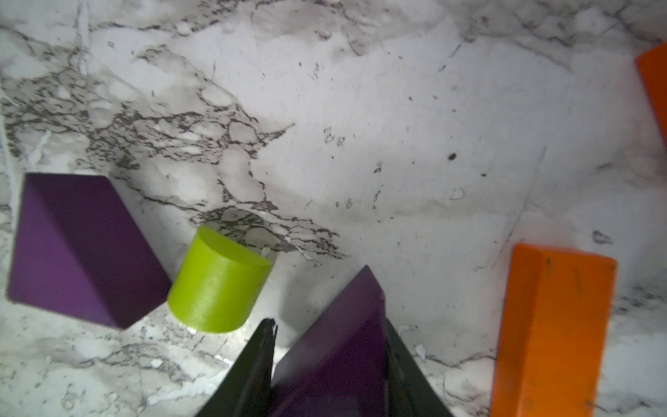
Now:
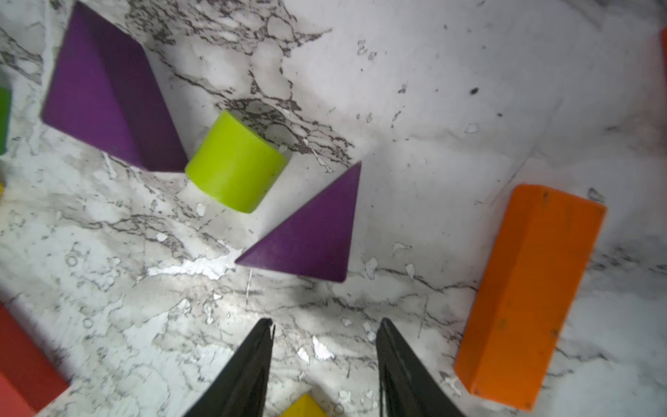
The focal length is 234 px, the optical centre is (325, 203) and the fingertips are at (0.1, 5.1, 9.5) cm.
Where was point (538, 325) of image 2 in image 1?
[569, 399]
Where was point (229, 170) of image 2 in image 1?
[211, 297]
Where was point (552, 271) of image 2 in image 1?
[572, 338]
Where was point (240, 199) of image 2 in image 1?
[228, 321]
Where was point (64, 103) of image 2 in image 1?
[28, 279]
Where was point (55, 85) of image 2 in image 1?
[16, 263]
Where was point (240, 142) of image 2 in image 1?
[218, 269]
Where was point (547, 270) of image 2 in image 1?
[566, 338]
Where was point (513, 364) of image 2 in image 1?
out of view
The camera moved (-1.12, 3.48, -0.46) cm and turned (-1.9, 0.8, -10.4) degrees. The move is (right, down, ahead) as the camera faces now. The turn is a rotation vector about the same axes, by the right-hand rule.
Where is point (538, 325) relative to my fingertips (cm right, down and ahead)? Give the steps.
Match in image 1: (569, 399)
Lens distortion: small
Without the rotation = (569, 399) rotated by (1.9, -0.8, 10.4) degrees = (519, 422)
Parallax in y = 422 − 325 = 97 px
Pixels from centre = 422 − 203 = 219 px
Depth = (focal length × move down − pixels from centre × move ahead) / parallax = (234 × 3.48 − 219 × (-0.46)) / 97 = (814.32 − (-100.74)) / 97 = 915.06 / 97 = 9.4 cm
Right of the camera ≈ 8.6 cm
Down from the camera ≈ 4.6 cm
Offset = (right, down, depth) − fingertips = (8.6, 4.6, 9.4) − (0.1, 5.1, 9.5) = (8.5, -0.5, -0.1) cm
If I closed now, would that point be between the fingertips? no
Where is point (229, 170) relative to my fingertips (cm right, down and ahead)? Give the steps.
Match in image 1: (211, 297)
Lens distortion: small, but non-square pixels can throw off triangulation
Depth ≈ 9.4 cm
Right of the camera = (x − centre x) × depth / focal length = (229 − 325) × 9.4 / 234 = -3.9 cm
Down from the camera = (y − centre y) × depth / focal length = (170 − 203) × 9.4 / 234 = -1.3 cm
Offset = (right, down, depth) − fingertips = (-3.9, -1.3, 9.4) − (0.1, 5.1, 9.5) = (-4.0, -6.4, -0.1) cm
If I closed now, would that point be between the fingertips? no
